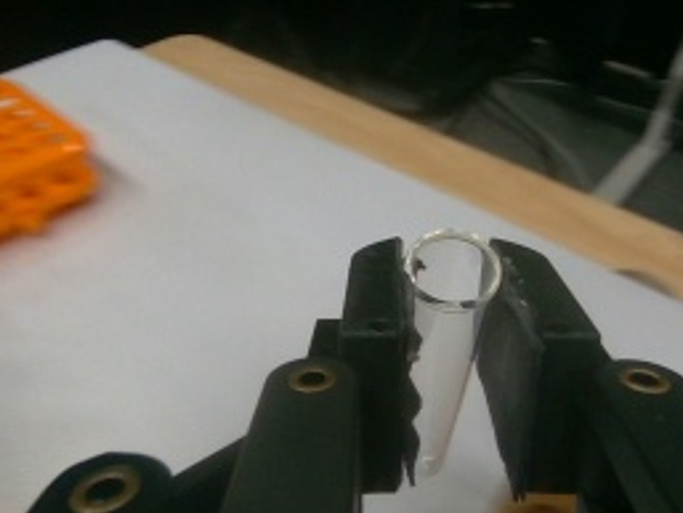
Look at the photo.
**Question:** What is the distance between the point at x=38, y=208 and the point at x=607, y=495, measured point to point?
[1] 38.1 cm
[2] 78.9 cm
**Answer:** 1

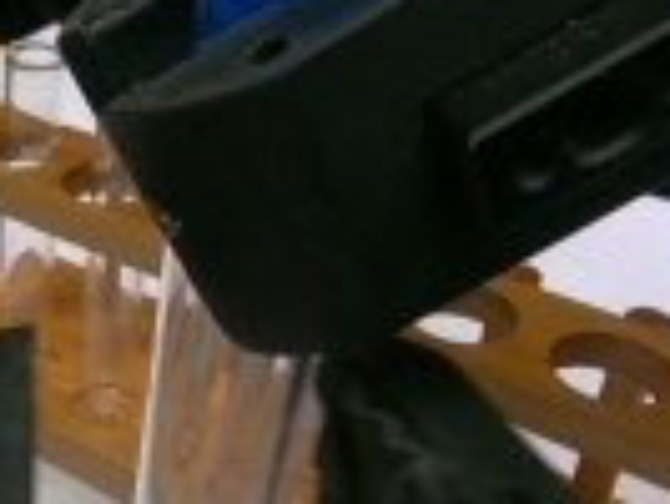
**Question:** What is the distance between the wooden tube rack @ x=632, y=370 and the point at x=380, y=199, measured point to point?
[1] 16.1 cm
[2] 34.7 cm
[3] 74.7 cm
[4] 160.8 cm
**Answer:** 1

